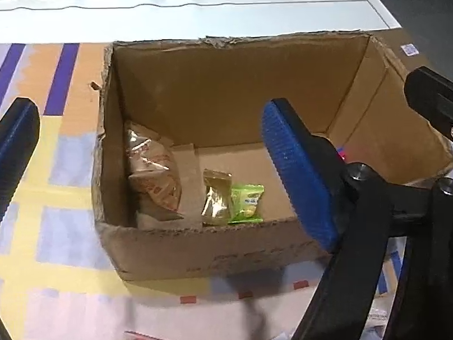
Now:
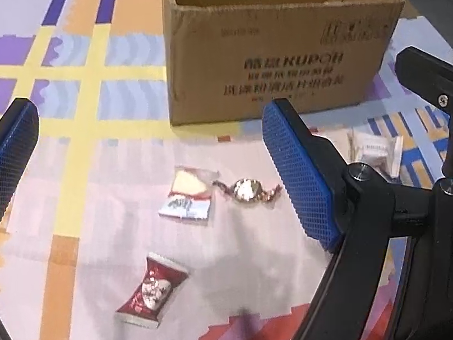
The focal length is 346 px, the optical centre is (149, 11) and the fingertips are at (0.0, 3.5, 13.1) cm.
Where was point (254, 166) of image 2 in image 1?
[222, 336]
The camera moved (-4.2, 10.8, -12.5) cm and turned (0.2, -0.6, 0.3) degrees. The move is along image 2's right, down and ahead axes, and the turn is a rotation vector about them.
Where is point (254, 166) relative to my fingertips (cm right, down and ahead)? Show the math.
Match in image 1: (222, 336)
Lens distortion: too large to triangulate
Depth ≈ 30.4 cm
Right of the camera ≈ 10.3 cm
Down from the camera ≈ 15.3 cm
Offset = (right, down, depth) - fingertips = (10.3, 15.3, 30.4) - (0.0, 3.5, 13.1) = (10.3, 11.8, 17.3) cm
Would the fingertips close on that exact spot? no
